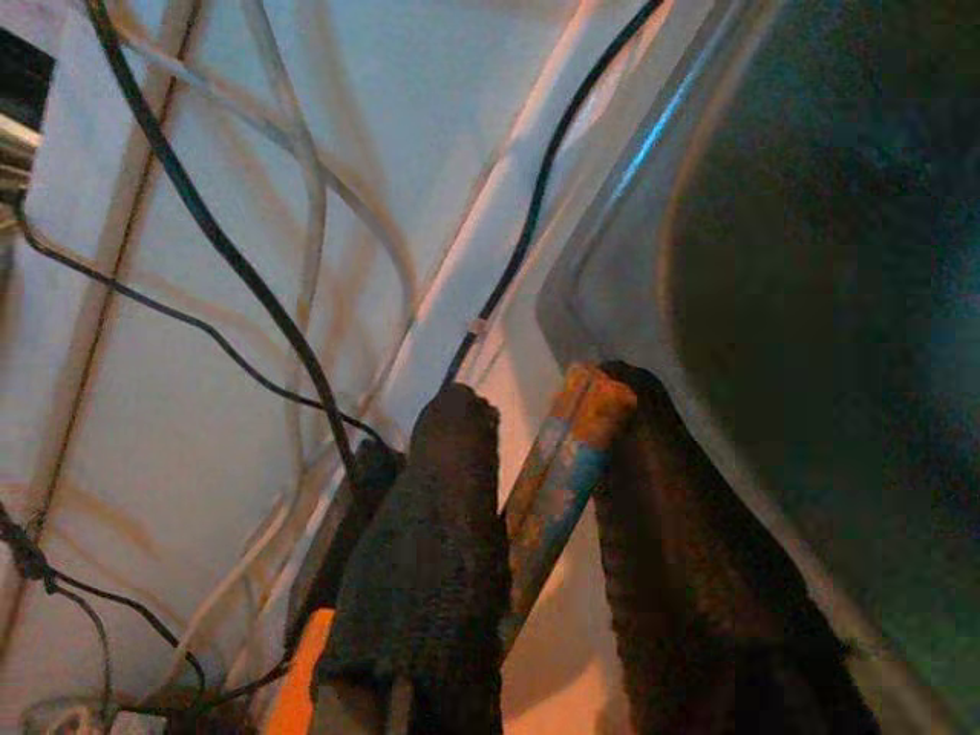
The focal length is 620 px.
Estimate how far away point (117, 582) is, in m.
0.424
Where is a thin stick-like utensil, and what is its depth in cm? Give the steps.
Location: (559, 461)
Edge pixels: (511, 489), (576, 522)
Apparent size = sqrt((576 - 511)**2 + (522 - 489)**2) = 73 px
Actual size ~ 1.1 cm
Distance from the camera = focal length * actual size / apparent size = 620 * 1.1 / 73 = 9.3 cm
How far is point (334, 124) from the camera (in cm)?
29.5
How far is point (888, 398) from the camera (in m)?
0.218
